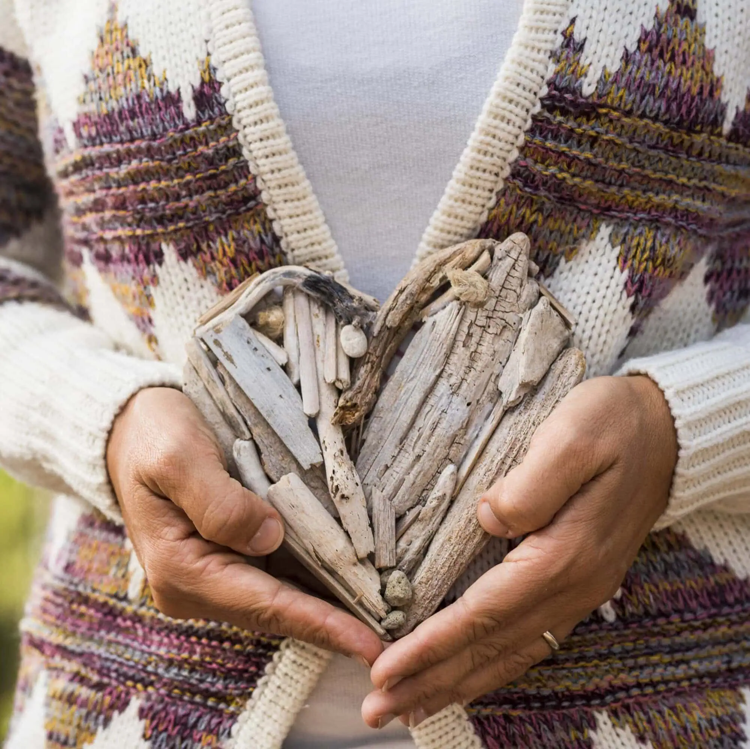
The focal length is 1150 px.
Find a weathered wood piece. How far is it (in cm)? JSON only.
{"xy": [481, 478], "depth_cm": 43.9}
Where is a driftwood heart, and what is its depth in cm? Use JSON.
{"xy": [388, 432], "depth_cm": 44.7}
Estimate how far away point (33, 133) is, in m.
0.542
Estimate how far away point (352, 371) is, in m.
0.450
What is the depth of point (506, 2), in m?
0.453
